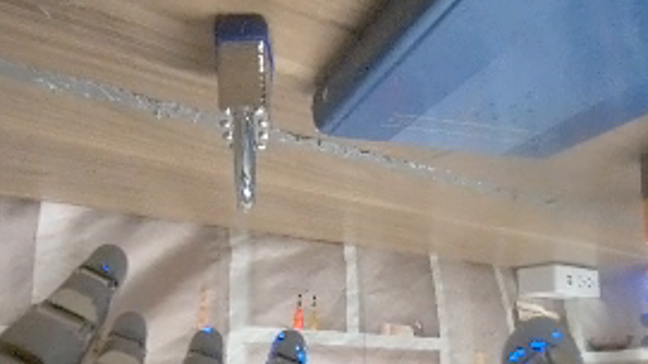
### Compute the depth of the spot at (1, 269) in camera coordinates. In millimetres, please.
483 millimetres.

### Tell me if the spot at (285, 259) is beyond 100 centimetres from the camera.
No.

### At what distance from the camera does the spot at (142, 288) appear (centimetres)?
54.9 centimetres.

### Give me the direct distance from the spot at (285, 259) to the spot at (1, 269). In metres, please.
0.320 metres.

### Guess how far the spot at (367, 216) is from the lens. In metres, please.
0.599 metres.

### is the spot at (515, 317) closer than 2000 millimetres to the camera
Yes.

